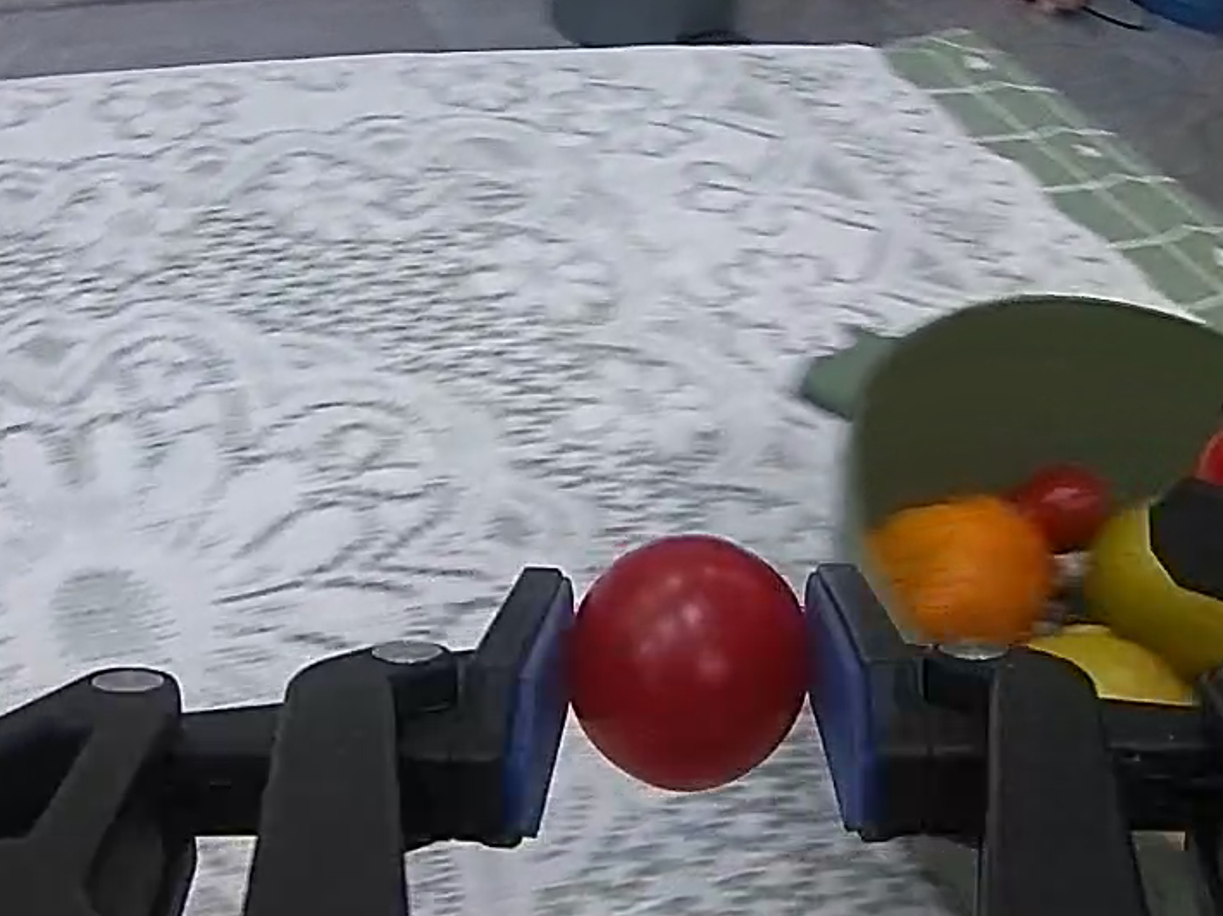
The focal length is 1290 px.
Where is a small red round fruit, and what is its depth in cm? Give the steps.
Location: (689, 663)
Opposite edges: (687, 536), (687, 791)
Span in pixels = 791 − 536 = 255 px
Real span ≈ 3.0 cm
Distance from the camera = focal length × real span / span in pixels = 1290 × 3.0 / 255 = 15.2 cm
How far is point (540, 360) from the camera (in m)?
0.417
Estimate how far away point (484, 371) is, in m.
0.407
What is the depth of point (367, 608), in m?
0.315
